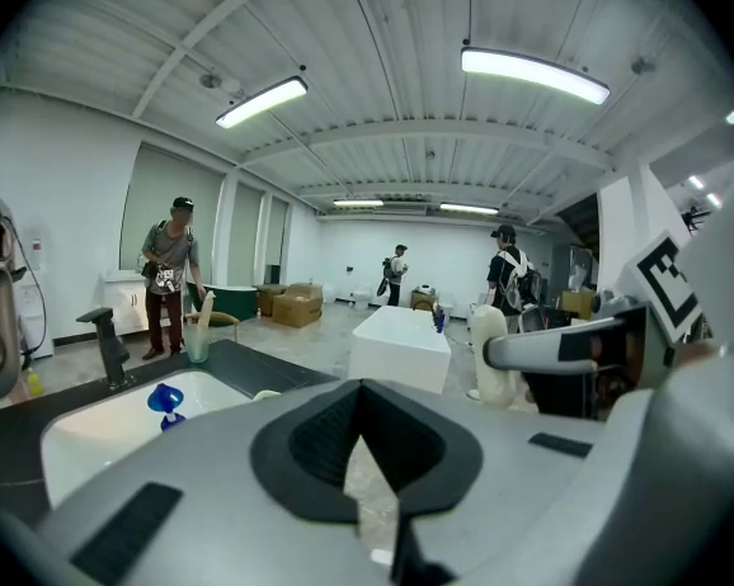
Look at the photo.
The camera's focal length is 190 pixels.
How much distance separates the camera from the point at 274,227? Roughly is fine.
379 cm
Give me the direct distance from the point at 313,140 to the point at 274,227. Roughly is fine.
226 cm
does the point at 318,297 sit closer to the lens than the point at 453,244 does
yes
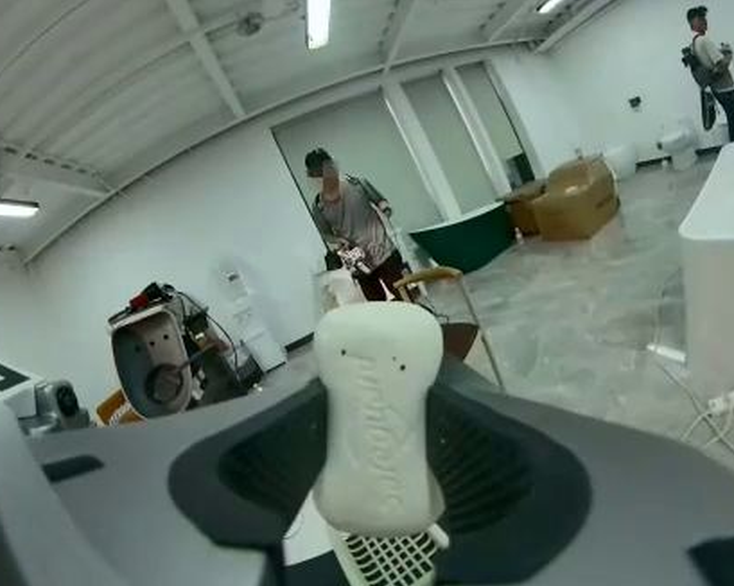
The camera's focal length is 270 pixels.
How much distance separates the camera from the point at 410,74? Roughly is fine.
268 cm
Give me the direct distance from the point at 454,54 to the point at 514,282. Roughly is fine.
316 cm
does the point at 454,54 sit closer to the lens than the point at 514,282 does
no
